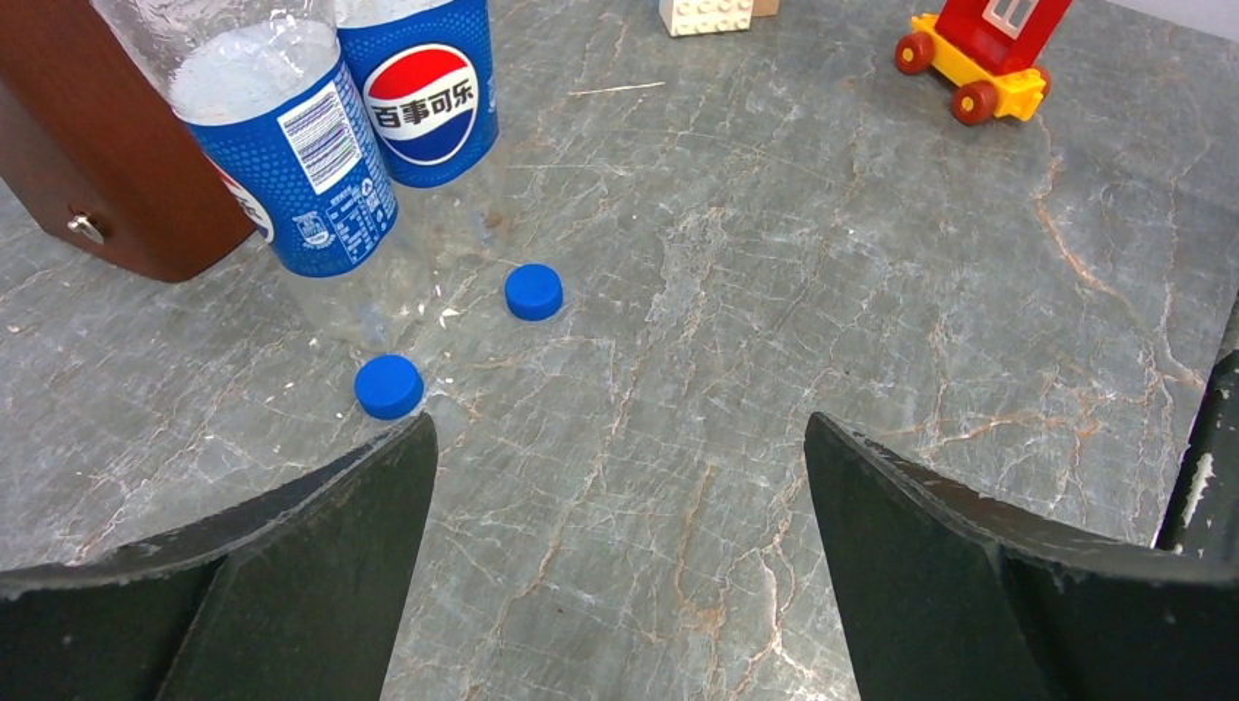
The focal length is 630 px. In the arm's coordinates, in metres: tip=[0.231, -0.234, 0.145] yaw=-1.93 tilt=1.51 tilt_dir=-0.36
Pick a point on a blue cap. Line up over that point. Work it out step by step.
Blue cap: pixel (389, 387)
Going straight down, the gripper lands at: (626, 590)
Offset right in the image ≈ -0.110 m
Offset up in the image ≈ 0.089 m
Image right, in the arm's axes = (cos(yaw), sin(yaw)) = (cos(-1.93), sin(-1.93)) = (-0.352, -0.936)
Image up, in the arm's axes = (-sin(yaw), cos(yaw)) = (0.936, -0.352)
Move = offset right * image right + offset up * image up = -0.110 * (-0.352, -0.936) + 0.089 * (0.936, -0.352) = (0.122, 0.072) m
New position = tip + move = (0.231, -0.234) + (0.122, 0.072) = (0.353, -0.162) m
Length of the move = sqrt(0.122^2 + 0.072^2) = 0.142 m
Already lined up (within 0.02 m)? 0.142 >= 0.02, so no
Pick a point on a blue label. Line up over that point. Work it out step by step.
Blue label: pixel (298, 164)
Going straight down, the gripper lands at: (626, 590)
Offset right in the image ≈ -0.114 m
Offset up in the image ≈ 0.112 m
Image right, in the arm's axes = (cos(yaw), sin(yaw)) = (cos(-1.93), sin(-1.93)) = (-0.352, -0.936)
Image up, in the arm's axes = (-sin(yaw), cos(yaw)) = (0.936, -0.352)
Move = offset right * image right + offset up * image up = -0.114 * (-0.352, -0.936) + 0.112 * (0.936, -0.352) = (0.145, 0.067) m
New position = tip + move = (0.231, -0.234) + (0.145, 0.067) = (0.376, -0.167) m
Length of the move = sqrt(0.145^2 + 0.067^2) = 0.160 m
Already lined up (within 0.02 m)? 0.160 >= 0.02, so no
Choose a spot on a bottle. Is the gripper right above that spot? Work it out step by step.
Bottle: pixel (238, 59)
Going straight down, the gripper lands at: (626, 590)
Offset right in the image ≈ -0.116 m
Offset up in the image ≈ 0.111 m
Image right, in the arm's axes = (cos(yaw), sin(yaw)) = (cos(-1.93), sin(-1.93)) = (-0.352, -0.936)
Image up, in the arm's axes = (-sin(yaw), cos(yaw)) = (0.936, -0.352)
Move = offset right * image right + offset up * image up = -0.116 * (-0.352, -0.936) + 0.111 * (0.936, -0.352) = (0.145, 0.070) m
New position = tip + move = (0.231, -0.234) + (0.145, 0.070) = (0.376, -0.164) m
Length of the move = sqrt(0.145^2 + 0.070^2) = 0.161 m
Lined up (within 0.02 m)? 0.161 >= 0.02, so no
